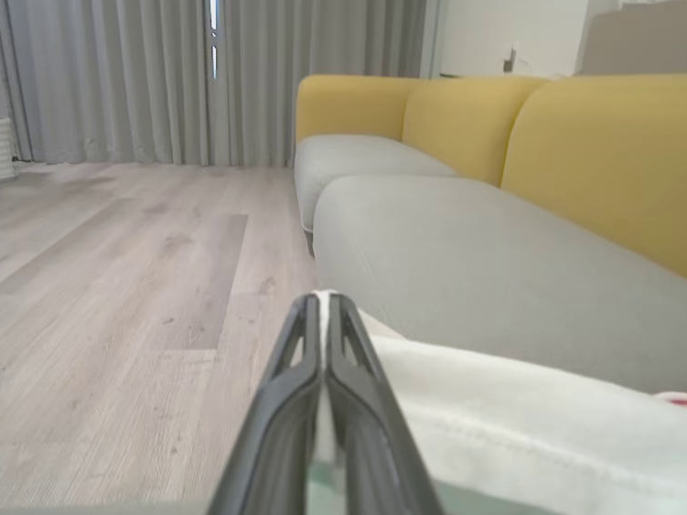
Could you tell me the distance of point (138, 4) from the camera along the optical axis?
296.4 centimetres

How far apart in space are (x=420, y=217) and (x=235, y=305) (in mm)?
636

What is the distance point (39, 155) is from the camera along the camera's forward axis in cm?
313.4

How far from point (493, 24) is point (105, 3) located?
2.495m

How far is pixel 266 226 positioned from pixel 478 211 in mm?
1206

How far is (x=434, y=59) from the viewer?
307.4cm

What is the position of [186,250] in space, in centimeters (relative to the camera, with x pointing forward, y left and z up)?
(169.0, 60.4, 2.8)

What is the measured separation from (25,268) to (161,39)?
224.4 cm

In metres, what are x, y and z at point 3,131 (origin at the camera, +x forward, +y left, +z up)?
(2.430, 1.940, 0.724)

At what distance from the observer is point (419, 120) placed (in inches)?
90.50

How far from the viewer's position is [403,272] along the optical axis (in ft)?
2.273

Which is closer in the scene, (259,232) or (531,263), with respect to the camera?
(531,263)

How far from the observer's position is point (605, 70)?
1.490 meters

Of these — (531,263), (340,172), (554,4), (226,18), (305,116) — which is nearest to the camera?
(531,263)

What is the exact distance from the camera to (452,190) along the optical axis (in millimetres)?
1208

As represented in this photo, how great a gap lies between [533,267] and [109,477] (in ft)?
2.486

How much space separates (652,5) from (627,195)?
0.735 m

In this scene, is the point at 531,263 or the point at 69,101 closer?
the point at 531,263

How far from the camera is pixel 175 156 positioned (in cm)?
331.2

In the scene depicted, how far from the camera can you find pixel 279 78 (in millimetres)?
3247

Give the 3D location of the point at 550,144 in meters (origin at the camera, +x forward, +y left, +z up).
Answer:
(1.250, -0.561, 0.308)

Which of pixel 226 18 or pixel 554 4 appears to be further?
pixel 226 18

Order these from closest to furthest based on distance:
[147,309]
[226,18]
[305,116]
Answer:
[147,309] → [305,116] → [226,18]
